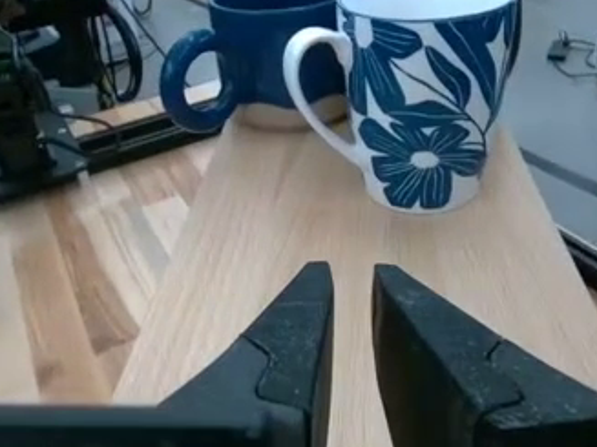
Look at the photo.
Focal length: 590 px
left-right and up-down from the gripper axis to the white mug at (x=420, y=44) (cm) ... right 4.3, up 2.7
depth of the white mug at (x=420, y=44) (cm) ... 24.3
fingertip approach offset of the dark mug at (x=278, y=17) (cm) ... 26.0
left or right from the jaws to the dark mug at (x=278, y=17) ... left
wrist cam up-down from the gripper axis to the dark mug at (x=278, y=17) (cm) ... up 3.0
